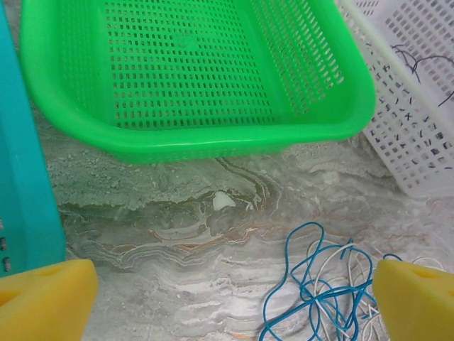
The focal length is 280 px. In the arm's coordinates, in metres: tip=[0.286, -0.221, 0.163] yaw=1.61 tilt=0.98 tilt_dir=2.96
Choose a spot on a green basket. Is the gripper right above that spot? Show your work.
Green basket: at (152, 81)
Going straight down, the gripper lands at: (176, 300)
Error right in the picture ~ -0.047 m
Error up in the picture ~ 0.206 m
Picture right, in the arm's axes = (cos(yaw), sin(yaw)) = (cos(1.61), sin(1.61)) = (-0.039, 0.999)
Picture up, in the arm's axes = (-sin(yaw), cos(yaw)) = (-0.999, -0.039)
Move = error right * picture right + error up * picture up = -0.047 * (-0.039, 0.999) + 0.206 * (-0.999, -0.039) = (-0.204, -0.055) m
New position = tip + move = (0.286, -0.221) + (-0.204, -0.055) = (0.082, -0.276) m
Distance to move = sqrt((-0.204)**2 + (-0.055)**2) = 0.211 m
Lined up (within 0.02 m)? 0.211 >= 0.02, so no
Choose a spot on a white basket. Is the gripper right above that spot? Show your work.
White basket: at (410, 129)
Going straight down, the gripper lands at: (176, 300)
Error right in the picture ~ 0.211 m
Error up in the picture ~ 0.159 m
Picture right, in the arm's axes = (cos(yaw), sin(yaw)) = (cos(1.61), sin(1.61)) = (-0.039, 0.999)
Picture up, in the arm's axes = (-sin(yaw), cos(yaw)) = (-0.999, -0.039)
Move = error right * picture right + error up * picture up = 0.211 * (-0.039, 0.999) + 0.159 * (-0.999, -0.039) = (-0.167, 0.205) m
New position = tip + move = (0.286, -0.221) + (-0.167, 0.205) = (0.119, -0.016) m
Distance to move = sqrt((-0.167)**2 + 0.205**2) = 0.264 m
Lined up (within 0.02 m)? 0.264 >= 0.02, so no
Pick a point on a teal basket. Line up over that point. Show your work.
Teal basket: at (32, 237)
Going straight down, the gripper lands at: (176, 300)
Error right in the picture ~ -0.075 m
Error up in the picture ~ 0.016 m
Picture right, in the arm's axes = (cos(yaw), sin(yaw)) = (cos(1.61), sin(1.61)) = (-0.039, 0.999)
Picture up, in the arm's axes = (-sin(yaw), cos(yaw)) = (-0.999, -0.039)
Move = error right * picture right + error up * picture up = -0.075 * (-0.039, 0.999) + 0.016 * (-0.999, -0.039) = (-0.013, -0.076) m
New position = tip + move = (0.286, -0.221) + (-0.013, -0.076) = (0.273, -0.297) m
Distance to move = sqrt((-0.013)**2 + (-0.076)**2) = 0.077 m
Lined up to begin with (within 0.02 m)? 0.077 >= 0.02, so no
